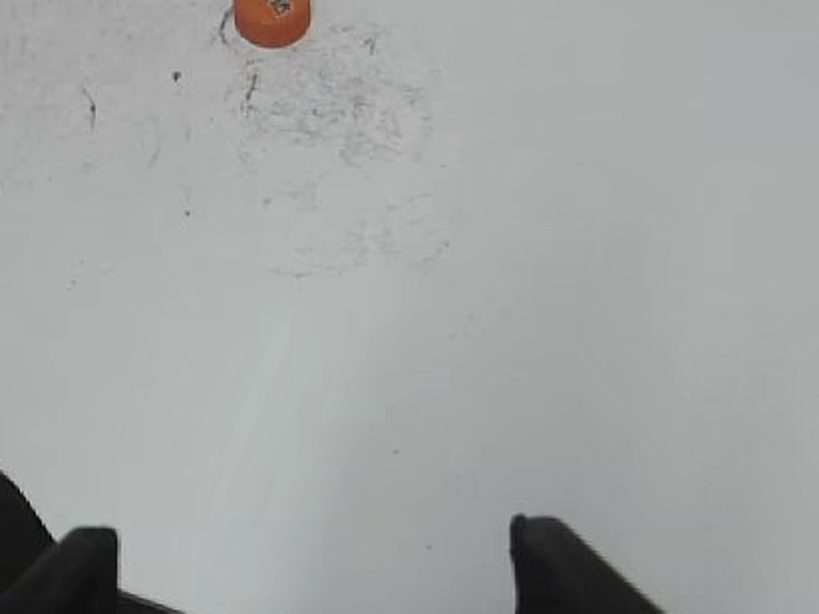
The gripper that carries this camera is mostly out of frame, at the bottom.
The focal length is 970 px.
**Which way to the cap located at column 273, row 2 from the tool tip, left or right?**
left

